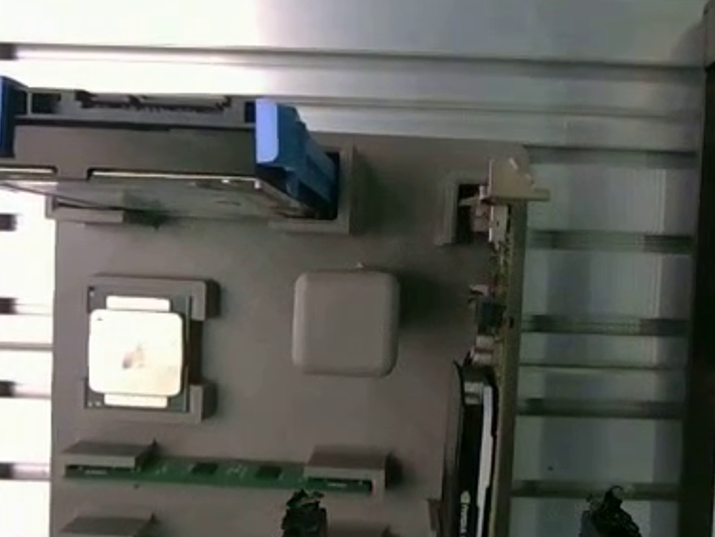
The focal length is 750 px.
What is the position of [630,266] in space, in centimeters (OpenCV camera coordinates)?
(12.9, -0.1, 34.3)

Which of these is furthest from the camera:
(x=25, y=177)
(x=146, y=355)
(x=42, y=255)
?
(x=42, y=255)

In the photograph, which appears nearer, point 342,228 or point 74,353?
point 342,228

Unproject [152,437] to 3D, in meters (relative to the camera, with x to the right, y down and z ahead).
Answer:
(-0.095, 0.079, 0.354)

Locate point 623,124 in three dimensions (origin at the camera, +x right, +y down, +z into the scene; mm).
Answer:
(124, -67, 343)

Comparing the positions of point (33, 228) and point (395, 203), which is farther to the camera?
point (33, 228)

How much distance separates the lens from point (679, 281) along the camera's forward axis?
0.34m

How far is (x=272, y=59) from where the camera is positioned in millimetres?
358

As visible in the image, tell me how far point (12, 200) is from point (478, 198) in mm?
239

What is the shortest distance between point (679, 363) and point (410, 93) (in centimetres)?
18.0

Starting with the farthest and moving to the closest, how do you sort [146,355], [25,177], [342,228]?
[146,355] > [342,228] > [25,177]

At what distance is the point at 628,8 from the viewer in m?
0.34

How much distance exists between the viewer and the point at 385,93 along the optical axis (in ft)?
1.16

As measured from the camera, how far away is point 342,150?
12.23 inches

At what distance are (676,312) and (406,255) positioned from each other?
0.428 ft

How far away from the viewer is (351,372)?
209mm

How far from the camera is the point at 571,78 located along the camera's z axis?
34.5 cm

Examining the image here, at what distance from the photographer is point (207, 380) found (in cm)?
35.3

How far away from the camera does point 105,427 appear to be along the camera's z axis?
1.163 ft

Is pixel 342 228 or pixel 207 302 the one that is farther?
pixel 207 302

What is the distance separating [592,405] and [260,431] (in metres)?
0.16

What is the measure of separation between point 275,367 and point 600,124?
189 mm

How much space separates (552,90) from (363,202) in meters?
0.10
